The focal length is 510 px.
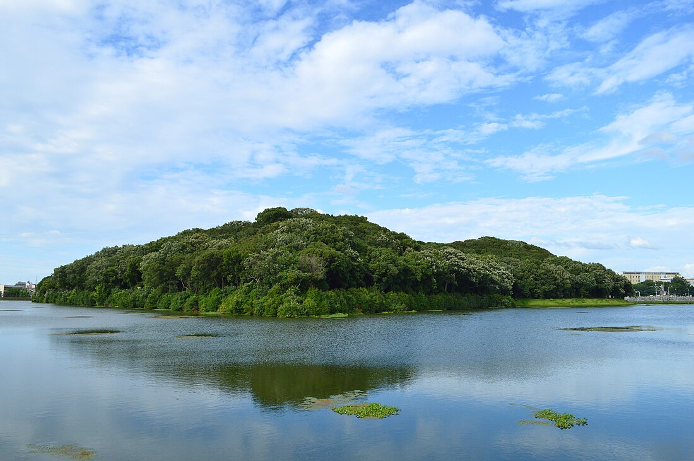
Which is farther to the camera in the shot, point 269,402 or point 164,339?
point 164,339

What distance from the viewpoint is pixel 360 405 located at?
19609mm

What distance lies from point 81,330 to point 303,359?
3200 centimetres

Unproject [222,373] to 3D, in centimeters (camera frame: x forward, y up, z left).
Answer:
(2673, -750, 655)

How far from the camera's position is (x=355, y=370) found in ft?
90.0

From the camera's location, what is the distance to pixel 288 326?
54844 mm

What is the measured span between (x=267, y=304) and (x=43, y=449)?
6041cm

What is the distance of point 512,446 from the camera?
15.3 metres

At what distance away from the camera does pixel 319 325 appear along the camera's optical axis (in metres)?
57.7

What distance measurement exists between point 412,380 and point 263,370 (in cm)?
819

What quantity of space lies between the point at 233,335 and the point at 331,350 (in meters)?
13.6

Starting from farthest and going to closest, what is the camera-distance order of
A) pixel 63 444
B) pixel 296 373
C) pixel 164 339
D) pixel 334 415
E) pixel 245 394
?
pixel 164 339 → pixel 296 373 → pixel 245 394 → pixel 334 415 → pixel 63 444

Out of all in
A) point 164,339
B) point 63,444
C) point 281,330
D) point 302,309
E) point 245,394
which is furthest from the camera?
point 302,309

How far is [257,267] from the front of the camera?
77.6 meters

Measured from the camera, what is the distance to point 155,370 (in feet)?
90.5

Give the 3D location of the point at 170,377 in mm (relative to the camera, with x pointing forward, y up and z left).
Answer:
(25578, -7398, 8906)

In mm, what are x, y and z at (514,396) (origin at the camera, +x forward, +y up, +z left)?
(21625, -7087, -7127)

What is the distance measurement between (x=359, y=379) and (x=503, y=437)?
9814mm

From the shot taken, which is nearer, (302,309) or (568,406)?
(568,406)

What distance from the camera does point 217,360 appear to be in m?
30.9

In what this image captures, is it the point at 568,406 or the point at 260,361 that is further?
the point at 260,361

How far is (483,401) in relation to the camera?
68.2 ft

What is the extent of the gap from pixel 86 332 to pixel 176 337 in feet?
39.5
